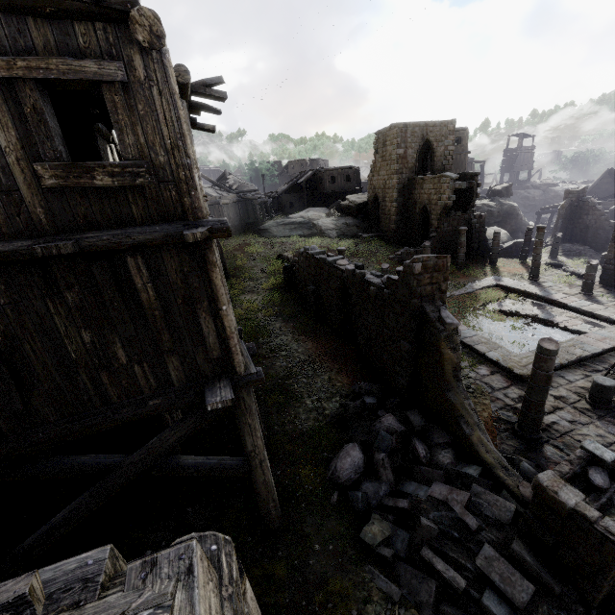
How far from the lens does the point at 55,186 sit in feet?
13.3

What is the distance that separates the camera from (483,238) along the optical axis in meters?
27.9

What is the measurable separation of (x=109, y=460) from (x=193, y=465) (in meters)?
1.49

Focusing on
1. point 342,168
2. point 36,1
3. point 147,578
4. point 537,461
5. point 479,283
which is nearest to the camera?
point 147,578

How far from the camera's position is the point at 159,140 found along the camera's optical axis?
4.34 meters

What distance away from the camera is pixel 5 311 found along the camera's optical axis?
4266 mm

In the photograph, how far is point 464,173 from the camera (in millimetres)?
26188

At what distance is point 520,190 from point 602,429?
54012 millimetres

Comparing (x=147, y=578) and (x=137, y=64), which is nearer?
(x=147, y=578)

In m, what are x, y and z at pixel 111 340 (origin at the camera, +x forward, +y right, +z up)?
(4.88, -3.10, -0.53)

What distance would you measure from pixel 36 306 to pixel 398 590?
26.7ft

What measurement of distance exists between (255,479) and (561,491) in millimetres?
5852

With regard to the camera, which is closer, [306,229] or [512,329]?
[512,329]

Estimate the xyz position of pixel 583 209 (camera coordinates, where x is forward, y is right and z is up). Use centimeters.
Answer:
(2948, 2649, 944)

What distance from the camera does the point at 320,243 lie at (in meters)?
29.1

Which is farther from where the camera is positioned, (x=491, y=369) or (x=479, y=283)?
(x=479, y=283)

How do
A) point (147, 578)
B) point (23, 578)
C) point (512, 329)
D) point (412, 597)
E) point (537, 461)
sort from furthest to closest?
point (512, 329), point (537, 461), point (412, 597), point (147, 578), point (23, 578)

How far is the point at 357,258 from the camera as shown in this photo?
2683 cm

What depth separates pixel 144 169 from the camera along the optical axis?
14.2ft

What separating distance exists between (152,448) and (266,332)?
10.5 metres

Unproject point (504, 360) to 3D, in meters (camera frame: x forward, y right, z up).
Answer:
(13.27, 8.52, -2.30)

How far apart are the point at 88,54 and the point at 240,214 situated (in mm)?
33314

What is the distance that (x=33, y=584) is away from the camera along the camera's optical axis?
4.81 ft
